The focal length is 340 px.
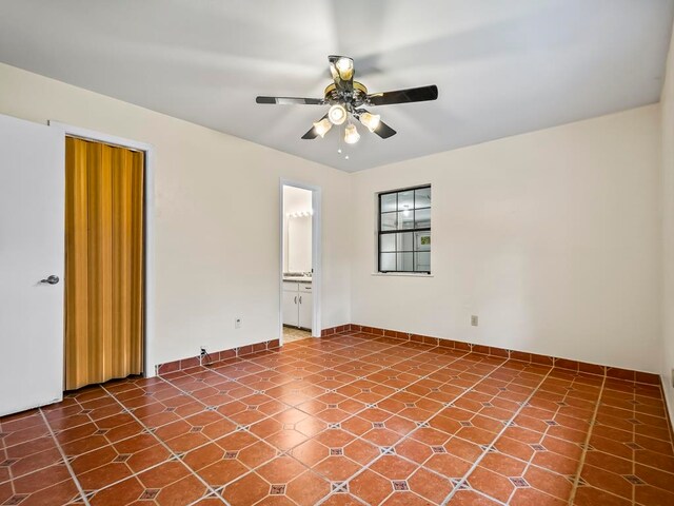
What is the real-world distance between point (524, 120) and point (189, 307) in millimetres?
3927

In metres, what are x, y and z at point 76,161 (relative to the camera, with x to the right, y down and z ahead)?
(-2.18, -0.76, 2.81)

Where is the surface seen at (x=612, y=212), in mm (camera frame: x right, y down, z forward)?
(2649, -390, 3227)

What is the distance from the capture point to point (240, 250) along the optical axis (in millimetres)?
3949

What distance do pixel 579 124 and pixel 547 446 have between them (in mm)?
3048

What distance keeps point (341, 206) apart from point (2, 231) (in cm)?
386

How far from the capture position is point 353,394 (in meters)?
2.80

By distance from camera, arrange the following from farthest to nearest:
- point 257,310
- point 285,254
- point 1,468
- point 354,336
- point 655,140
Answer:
point 285,254 → point 354,336 → point 257,310 → point 655,140 → point 1,468

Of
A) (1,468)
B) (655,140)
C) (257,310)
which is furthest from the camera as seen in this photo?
(257,310)

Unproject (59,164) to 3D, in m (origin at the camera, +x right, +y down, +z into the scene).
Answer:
(-2.15, -0.68, 2.60)

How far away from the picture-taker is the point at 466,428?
2.24 meters

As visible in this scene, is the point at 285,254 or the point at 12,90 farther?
the point at 285,254

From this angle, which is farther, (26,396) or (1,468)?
(26,396)

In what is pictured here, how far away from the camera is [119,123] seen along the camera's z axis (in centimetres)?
301

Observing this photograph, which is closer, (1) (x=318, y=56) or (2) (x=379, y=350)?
(1) (x=318, y=56)

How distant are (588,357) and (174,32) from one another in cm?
447

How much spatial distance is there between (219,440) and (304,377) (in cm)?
120

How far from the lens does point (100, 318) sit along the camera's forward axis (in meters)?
2.93

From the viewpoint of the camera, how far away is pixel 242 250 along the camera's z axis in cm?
397

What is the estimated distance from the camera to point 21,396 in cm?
241

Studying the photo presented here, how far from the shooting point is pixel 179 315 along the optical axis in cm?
340

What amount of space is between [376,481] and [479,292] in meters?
2.88

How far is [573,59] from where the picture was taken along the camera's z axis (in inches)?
93.6
